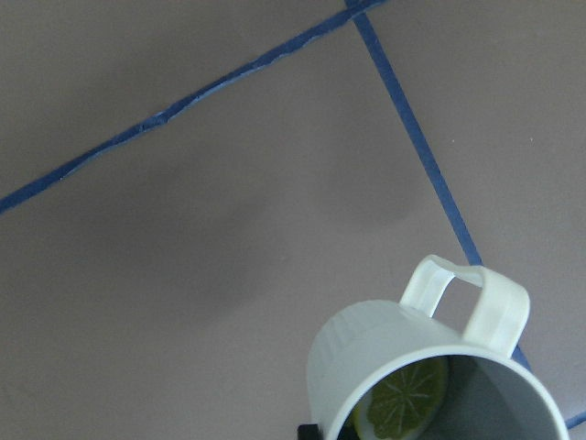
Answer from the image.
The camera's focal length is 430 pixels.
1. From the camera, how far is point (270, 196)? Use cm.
Roughly 33.1 centimeters.
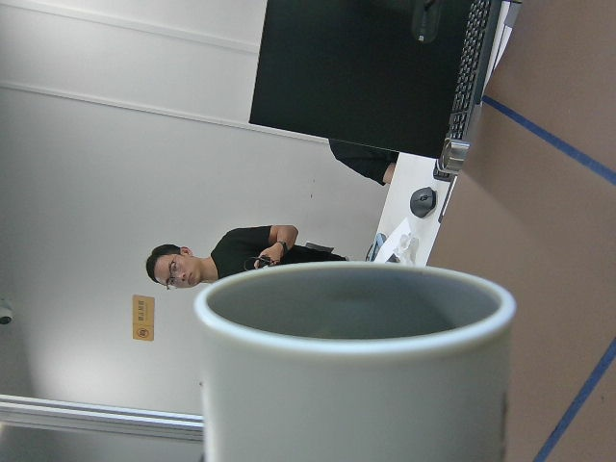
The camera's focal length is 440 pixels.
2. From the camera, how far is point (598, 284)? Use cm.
Roughly 40.3 centimeters.
